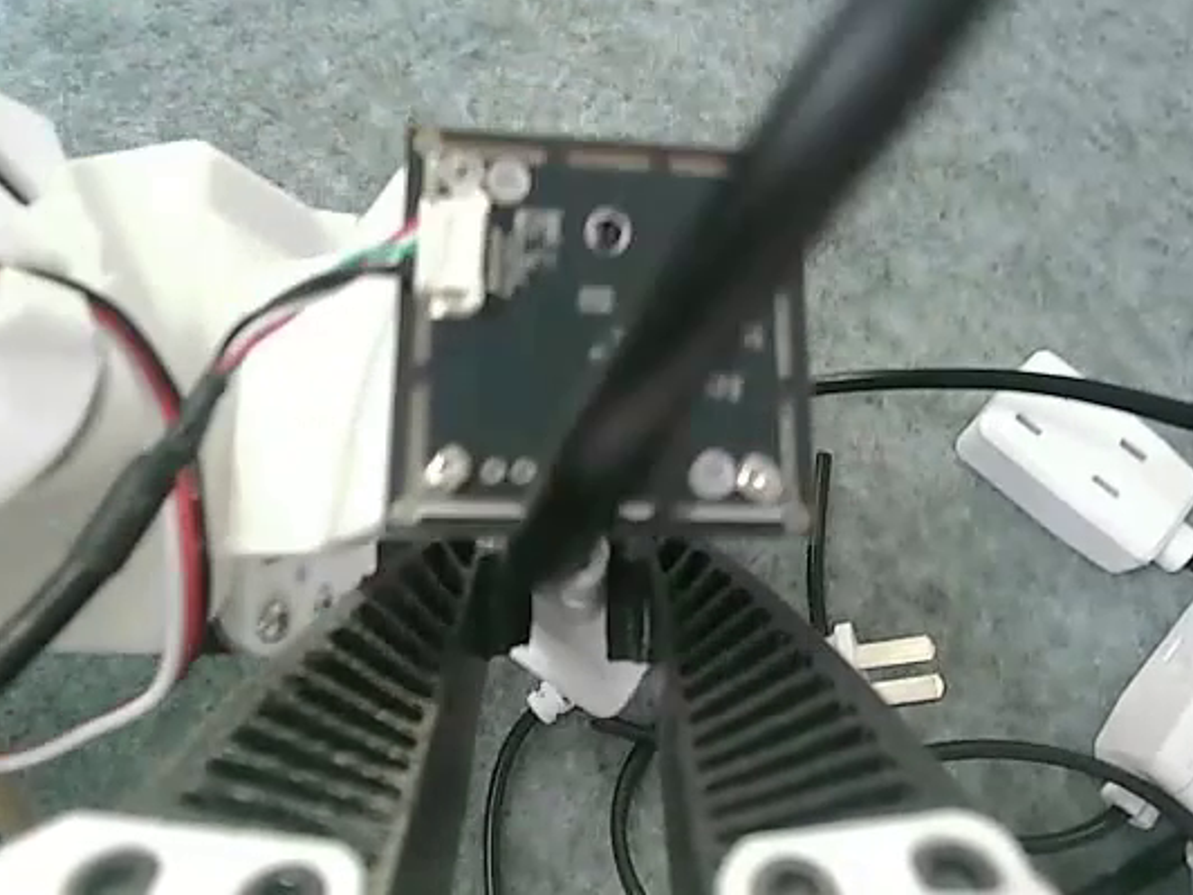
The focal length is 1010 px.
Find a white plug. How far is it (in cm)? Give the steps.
Pixel: (1084, 467)
Edges: (1049, 530), (1136, 419)
Size in pixels = sqrt((1136 - 1049)**2 + (530 - 419)**2) = 141 px
True size ~ 3.2 cm
Depth = focal length * true size / size in pixels = 1010 * 3.2 / 141 = 22.9 cm
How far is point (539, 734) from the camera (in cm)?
21.3
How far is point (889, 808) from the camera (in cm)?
7.8
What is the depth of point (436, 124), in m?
0.271
